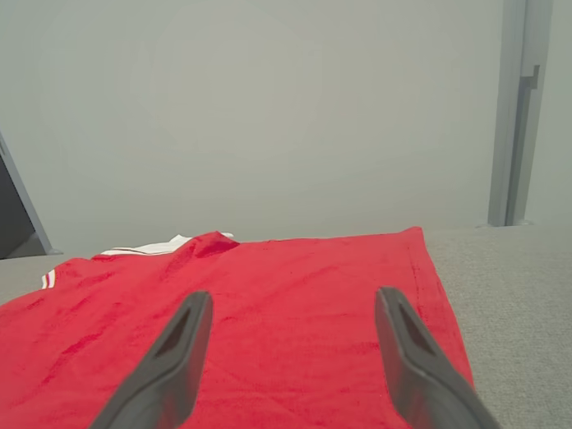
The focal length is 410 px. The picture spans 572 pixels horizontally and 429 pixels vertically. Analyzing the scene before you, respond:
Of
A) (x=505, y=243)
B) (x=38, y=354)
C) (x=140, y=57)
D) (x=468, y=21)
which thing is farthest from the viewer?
(x=140, y=57)

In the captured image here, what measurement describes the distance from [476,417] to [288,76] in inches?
27.53

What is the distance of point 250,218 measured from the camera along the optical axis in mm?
802

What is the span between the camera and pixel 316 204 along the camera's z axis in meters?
0.77

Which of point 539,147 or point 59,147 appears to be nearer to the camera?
point 539,147

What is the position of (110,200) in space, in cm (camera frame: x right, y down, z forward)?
(-36.5, -2.6, 85.5)

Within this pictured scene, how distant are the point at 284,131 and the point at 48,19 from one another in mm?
462

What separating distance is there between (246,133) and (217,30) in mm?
168

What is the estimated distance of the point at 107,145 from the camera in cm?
81.3

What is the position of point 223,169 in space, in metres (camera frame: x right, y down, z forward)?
(-0.119, -0.082, 0.783)

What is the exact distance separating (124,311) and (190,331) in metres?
0.30

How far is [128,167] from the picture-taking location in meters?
0.82

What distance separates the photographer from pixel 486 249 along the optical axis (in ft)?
1.32

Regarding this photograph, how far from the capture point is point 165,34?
0.73 m

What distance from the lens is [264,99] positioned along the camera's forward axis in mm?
730

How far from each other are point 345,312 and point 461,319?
8.7 cm

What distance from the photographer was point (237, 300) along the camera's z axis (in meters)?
0.36

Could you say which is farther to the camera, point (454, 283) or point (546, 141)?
point (546, 141)

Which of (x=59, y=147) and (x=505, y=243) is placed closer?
(x=505, y=243)

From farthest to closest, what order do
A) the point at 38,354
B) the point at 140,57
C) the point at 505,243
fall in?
the point at 140,57
the point at 505,243
the point at 38,354

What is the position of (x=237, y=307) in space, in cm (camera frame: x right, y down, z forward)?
(-4.3, 8.1, 34.5)

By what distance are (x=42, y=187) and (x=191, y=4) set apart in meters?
0.50

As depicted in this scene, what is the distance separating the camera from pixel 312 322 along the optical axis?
0.31 m
